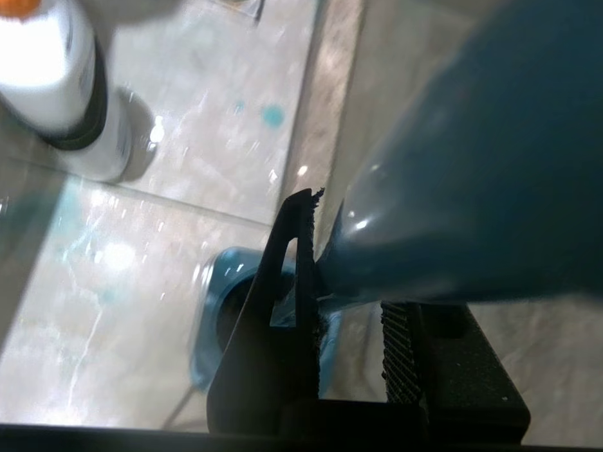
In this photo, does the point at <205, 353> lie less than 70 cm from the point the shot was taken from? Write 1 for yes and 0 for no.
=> 1
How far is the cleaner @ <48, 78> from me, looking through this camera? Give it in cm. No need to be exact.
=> 23 cm
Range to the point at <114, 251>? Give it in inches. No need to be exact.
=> 17 in
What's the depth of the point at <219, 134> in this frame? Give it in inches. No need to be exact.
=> 18 in
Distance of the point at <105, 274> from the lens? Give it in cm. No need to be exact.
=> 42 cm
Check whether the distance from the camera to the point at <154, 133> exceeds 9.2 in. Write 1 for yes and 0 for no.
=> 1
